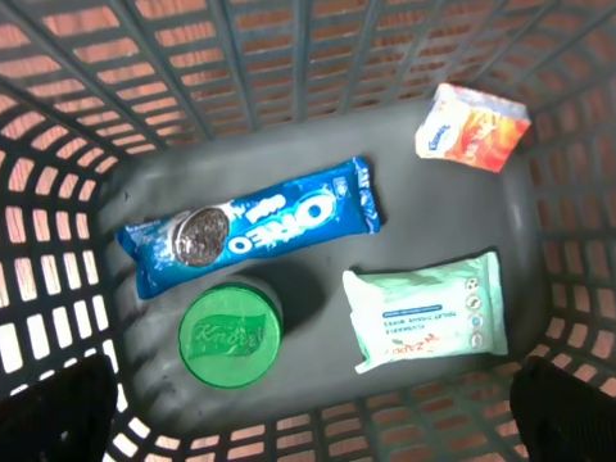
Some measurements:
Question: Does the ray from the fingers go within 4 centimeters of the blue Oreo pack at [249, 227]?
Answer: No

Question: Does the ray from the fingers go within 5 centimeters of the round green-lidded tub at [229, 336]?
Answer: No

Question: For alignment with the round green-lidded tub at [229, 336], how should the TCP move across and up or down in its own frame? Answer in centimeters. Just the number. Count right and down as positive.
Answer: [-5.1, 10.4]

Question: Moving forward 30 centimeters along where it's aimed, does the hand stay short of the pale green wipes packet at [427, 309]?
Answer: No

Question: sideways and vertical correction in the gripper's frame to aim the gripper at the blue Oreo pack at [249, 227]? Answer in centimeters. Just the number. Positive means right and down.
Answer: [-4.7, 6.7]

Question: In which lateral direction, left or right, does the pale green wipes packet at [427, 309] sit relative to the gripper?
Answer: right

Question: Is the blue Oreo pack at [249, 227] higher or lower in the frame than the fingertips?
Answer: Higher

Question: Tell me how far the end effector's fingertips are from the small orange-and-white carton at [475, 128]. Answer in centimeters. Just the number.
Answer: 28.8

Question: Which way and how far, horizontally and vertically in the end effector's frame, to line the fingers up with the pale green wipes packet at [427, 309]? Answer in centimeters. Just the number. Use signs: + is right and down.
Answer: [9.4, 13.0]

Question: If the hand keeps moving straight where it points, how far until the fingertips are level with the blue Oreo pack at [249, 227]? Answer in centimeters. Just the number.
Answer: 22.1

